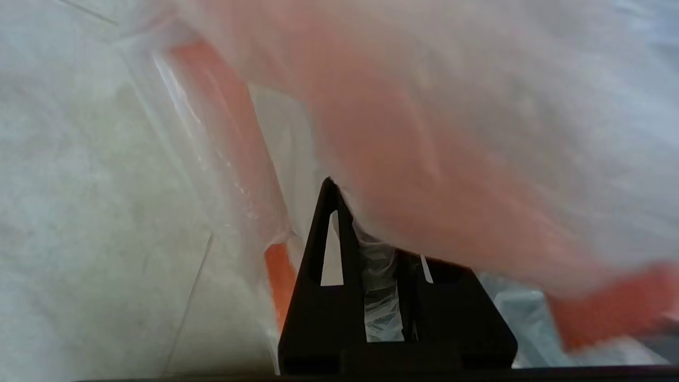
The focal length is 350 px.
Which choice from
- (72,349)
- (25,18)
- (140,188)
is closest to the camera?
(25,18)

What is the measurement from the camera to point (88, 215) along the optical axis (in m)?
0.401

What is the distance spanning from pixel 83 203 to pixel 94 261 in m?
0.085

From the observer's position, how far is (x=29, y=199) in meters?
0.390

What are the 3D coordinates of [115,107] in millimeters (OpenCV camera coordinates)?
(-222, -89, 339)

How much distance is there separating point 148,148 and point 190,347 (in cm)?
31.1

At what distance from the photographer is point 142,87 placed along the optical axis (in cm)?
32.6

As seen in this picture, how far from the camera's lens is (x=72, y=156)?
36.6cm

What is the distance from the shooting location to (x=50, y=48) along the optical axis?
314mm

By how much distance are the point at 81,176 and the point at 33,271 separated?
0.554 ft

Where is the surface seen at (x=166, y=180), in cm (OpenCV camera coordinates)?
(-19.0, -1.8, 37.9)

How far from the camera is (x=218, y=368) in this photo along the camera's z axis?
1.732 ft

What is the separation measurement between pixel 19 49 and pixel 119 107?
0.092m

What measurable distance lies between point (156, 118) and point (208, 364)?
38.1 centimetres

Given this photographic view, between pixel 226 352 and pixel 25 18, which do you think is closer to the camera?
pixel 25 18

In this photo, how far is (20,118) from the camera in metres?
0.346

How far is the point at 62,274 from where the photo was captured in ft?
1.440

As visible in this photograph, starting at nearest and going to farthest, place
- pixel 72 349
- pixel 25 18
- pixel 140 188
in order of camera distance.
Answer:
pixel 25 18 < pixel 140 188 < pixel 72 349

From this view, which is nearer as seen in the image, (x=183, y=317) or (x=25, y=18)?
(x=25, y=18)

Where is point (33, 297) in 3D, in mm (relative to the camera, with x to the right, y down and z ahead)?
(-405, 134, 455)

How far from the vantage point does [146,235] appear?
16.36 inches

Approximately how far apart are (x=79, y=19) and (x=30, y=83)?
0.087m

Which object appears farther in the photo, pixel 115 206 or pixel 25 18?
pixel 115 206
